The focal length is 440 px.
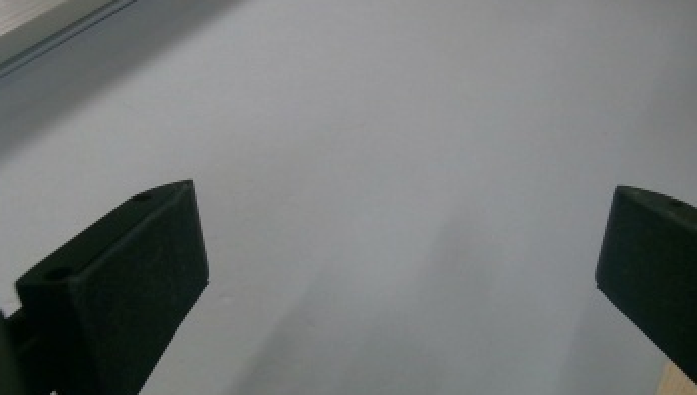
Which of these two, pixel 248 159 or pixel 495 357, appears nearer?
pixel 495 357

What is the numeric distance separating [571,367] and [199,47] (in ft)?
0.650

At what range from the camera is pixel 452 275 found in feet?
0.467

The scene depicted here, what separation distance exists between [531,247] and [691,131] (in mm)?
101

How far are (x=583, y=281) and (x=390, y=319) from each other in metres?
0.067

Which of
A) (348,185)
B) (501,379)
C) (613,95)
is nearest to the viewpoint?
(501,379)

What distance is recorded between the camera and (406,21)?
218mm

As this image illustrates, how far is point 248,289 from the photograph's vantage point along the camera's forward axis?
140 mm

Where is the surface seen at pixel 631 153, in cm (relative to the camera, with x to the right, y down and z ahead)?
(11.6, -1.8, 17.2)

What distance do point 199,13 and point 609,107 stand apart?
19.7 cm

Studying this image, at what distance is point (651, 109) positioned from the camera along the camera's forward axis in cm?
18.6

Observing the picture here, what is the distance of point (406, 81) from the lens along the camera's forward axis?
19.4cm

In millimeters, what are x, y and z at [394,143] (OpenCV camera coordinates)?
(19, -22, 174)

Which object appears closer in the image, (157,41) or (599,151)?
(599,151)

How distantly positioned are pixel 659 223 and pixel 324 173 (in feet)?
0.373

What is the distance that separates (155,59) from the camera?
201mm

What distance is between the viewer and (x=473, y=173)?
0.166 meters

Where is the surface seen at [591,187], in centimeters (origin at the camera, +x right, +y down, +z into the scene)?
(9.3, -0.4, 16.2)

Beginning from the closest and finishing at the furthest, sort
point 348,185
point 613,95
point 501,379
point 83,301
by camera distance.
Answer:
point 83,301 → point 501,379 → point 348,185 → point 613,95

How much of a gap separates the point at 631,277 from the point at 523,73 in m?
0.143

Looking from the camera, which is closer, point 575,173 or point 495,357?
point 495,357

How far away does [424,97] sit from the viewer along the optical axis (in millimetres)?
189

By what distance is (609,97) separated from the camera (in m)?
0.190
